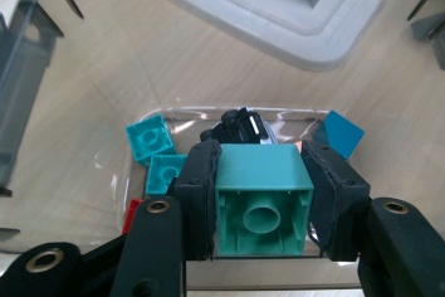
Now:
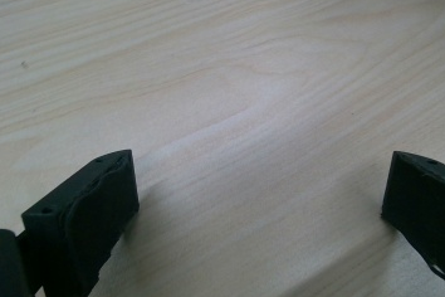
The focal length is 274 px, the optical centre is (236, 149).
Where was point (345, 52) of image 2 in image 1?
out of view
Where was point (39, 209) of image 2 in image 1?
on the gripper
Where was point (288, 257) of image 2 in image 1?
out of view
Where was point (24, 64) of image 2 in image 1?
out of view
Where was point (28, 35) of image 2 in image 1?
out of view
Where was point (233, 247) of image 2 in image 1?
out of view
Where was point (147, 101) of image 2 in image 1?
out of view
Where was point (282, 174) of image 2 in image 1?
out of view
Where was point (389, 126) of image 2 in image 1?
out of view
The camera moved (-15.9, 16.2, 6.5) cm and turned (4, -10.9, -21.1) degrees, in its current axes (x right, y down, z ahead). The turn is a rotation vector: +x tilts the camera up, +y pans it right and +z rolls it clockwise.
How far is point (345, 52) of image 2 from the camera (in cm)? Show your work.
In image 1: out of view, so can't triangulate
Estimated depth: about 13.3 cm
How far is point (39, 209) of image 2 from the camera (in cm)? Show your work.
In image 1: it moves with the camera, so can't triangulate
Estimated depth: about 5.9 cm
